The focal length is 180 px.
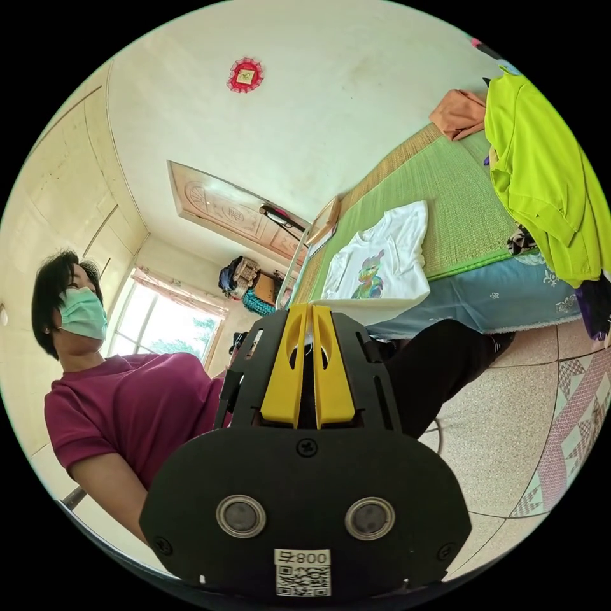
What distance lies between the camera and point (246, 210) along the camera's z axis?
170.1 cm

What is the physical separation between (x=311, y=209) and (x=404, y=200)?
1.069 metres

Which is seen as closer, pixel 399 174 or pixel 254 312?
pixel 399 174

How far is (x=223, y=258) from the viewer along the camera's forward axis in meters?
2.767

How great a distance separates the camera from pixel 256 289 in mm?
2641

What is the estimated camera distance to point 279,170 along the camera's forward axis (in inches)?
44.54

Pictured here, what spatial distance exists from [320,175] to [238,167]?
0.700 meters

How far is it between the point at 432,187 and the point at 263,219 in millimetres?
1733

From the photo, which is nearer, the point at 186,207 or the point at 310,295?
the point at 310,295

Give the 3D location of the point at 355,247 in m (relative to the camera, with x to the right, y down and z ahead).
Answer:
(0.218, -0.287, 0.767)

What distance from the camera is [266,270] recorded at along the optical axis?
9.088 feet

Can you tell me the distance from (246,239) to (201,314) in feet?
5.316

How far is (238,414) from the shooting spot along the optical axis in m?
0.057

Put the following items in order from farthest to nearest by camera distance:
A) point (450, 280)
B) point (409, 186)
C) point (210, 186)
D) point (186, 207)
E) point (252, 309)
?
point (252, 309)
point (186, 207)
point (210, 186)
point (409, 186)
point (450, 280)

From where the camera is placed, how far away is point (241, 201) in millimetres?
1565

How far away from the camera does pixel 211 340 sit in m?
2.873

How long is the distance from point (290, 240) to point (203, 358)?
2.538m

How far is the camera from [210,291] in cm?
289.5

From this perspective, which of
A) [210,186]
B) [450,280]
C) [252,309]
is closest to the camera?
[450,280]

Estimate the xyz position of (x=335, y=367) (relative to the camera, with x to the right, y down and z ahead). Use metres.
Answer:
(0.013, 0.025, 0.077)

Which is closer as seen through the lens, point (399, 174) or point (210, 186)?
point (399, 174)

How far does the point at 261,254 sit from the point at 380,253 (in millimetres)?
2081

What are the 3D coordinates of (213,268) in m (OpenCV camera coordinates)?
(-1.721, -0.782, 2.959)
